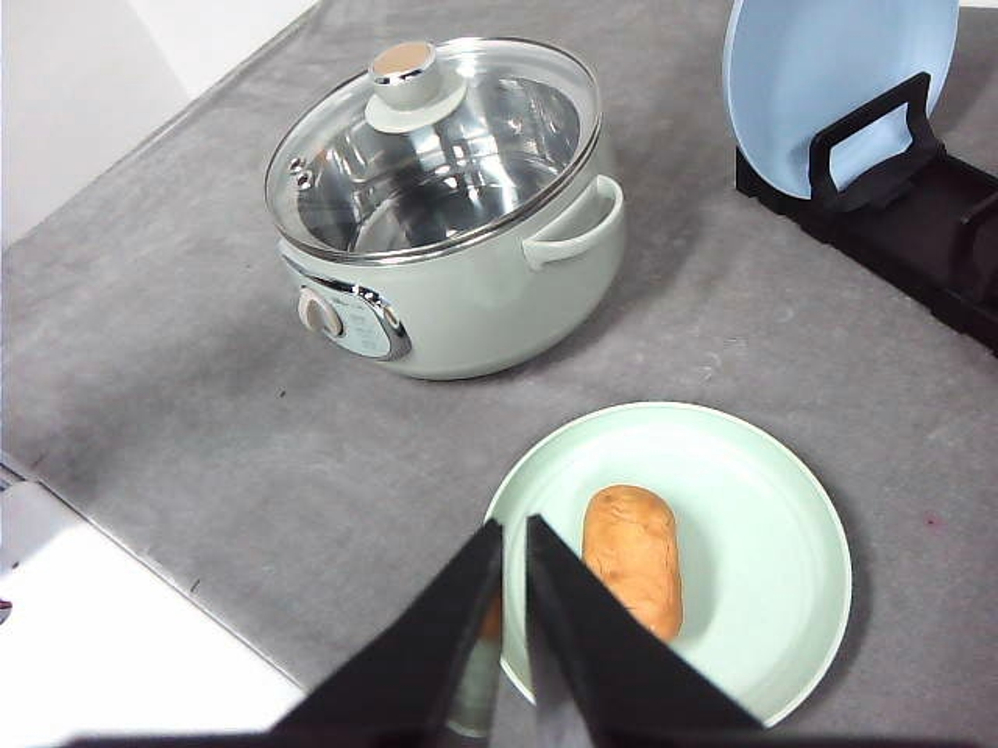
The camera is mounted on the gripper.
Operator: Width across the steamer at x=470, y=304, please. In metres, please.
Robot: approx. 0.224 metres
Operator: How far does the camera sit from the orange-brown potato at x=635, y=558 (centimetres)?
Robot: approx. 35.8 centimetres
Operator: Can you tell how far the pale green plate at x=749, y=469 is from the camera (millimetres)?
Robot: approx. 418 millimetres
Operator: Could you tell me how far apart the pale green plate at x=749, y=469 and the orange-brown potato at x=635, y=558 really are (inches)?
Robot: approx. 4.1 inches
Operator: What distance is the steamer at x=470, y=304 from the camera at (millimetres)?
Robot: approx. 443 millimetres
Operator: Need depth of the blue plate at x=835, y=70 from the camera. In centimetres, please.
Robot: approx. 51.4 centimetres
